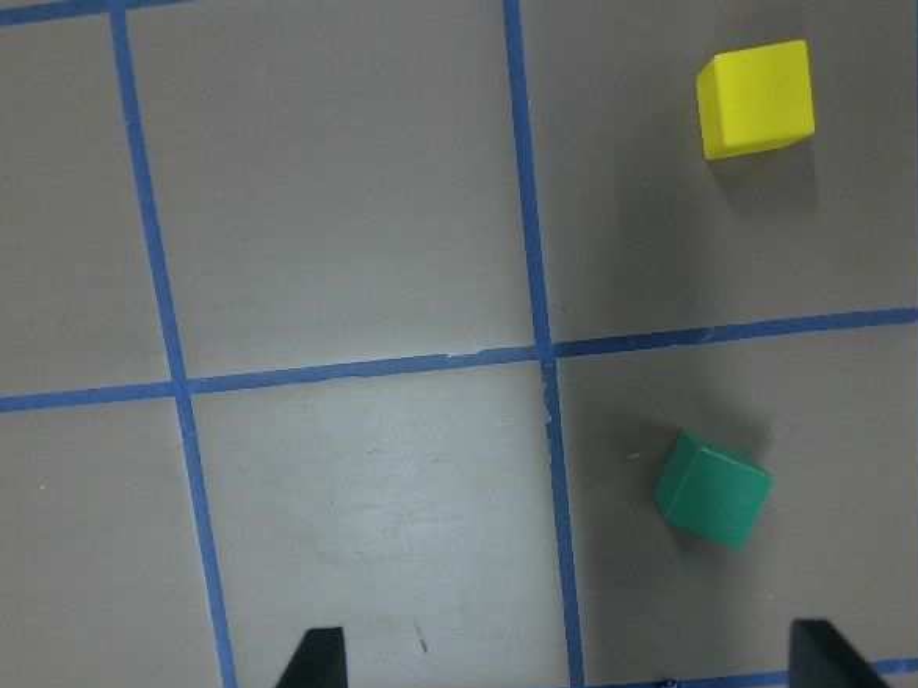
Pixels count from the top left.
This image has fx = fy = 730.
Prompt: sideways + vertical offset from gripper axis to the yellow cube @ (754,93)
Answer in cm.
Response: 11.9 centimeters right, then 18.4 centimeters up

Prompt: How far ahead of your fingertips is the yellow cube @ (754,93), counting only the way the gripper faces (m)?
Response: 0.254 meters

